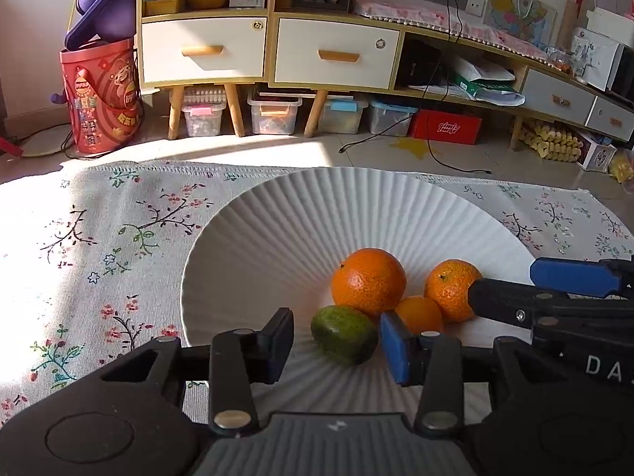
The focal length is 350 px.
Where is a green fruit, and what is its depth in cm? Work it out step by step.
Location: (343, 332)
Edge pixels: (312, 318), (374, 349)
Size in pixels = √((374 - 312)² + (349 - 318)²) = 69 px
Real size ≈ 3.4 cm
Depth = focal length · real size / size in pixels = 350 · 3.4 / 69 = 17.2 cm
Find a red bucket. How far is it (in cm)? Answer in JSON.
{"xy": [98, 73], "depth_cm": 76.8}
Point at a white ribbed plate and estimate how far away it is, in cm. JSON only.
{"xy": [273, 249], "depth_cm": 20.6}
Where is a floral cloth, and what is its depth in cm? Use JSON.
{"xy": [77, 260], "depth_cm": 19.7}
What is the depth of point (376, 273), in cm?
17.9
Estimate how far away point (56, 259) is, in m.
0.191
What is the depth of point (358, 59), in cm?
94.9
